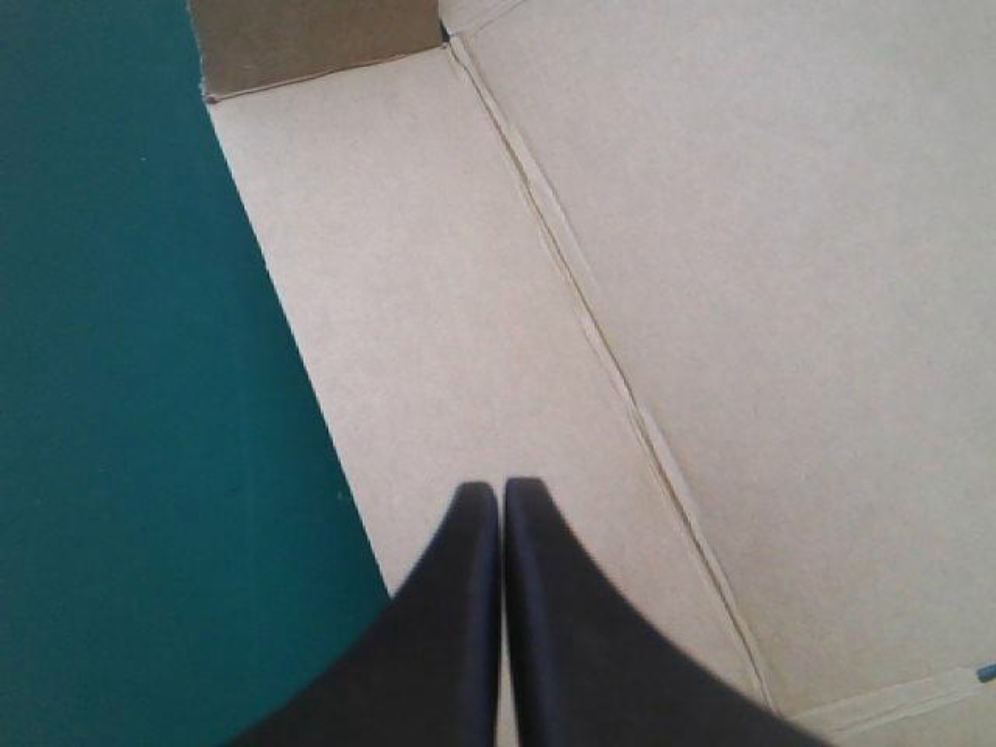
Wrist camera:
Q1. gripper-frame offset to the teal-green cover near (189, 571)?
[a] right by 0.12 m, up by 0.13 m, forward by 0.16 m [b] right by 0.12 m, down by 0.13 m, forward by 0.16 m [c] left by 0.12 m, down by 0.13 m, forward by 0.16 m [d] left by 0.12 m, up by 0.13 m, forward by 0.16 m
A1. c

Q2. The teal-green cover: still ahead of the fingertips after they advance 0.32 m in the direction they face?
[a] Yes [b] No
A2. b

